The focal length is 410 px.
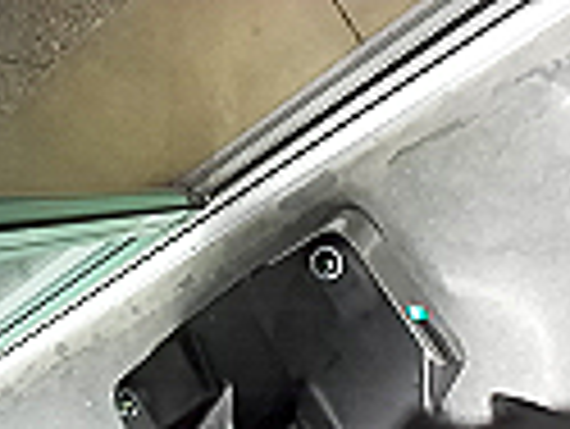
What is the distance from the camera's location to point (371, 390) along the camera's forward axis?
687 mm

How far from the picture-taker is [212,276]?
1.19 m

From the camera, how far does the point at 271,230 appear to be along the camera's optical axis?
1.07m

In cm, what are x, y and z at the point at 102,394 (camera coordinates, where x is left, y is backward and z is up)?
(61.2, -141.8, -60.8)

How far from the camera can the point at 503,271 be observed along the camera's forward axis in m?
0.82

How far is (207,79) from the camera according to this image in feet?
3.01

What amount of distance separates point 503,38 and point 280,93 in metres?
0.48

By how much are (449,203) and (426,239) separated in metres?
0.10

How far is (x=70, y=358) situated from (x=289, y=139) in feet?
3.79

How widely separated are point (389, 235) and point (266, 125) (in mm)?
396

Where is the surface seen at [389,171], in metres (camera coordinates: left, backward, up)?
(-0.207, -0.803, 0.086)

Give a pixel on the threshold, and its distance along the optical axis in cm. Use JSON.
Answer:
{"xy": [367, 107], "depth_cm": 91.8}

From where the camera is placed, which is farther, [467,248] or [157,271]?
[157,271]

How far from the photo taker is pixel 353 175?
977 mm

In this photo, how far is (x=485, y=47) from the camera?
0.82 meters

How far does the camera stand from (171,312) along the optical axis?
4.103 ft

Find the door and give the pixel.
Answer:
(61, 216)

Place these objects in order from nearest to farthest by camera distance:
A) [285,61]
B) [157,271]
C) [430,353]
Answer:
[430,353], [285,61], [157,271]

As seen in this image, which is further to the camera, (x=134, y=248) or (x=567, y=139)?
(x=134, y=248)
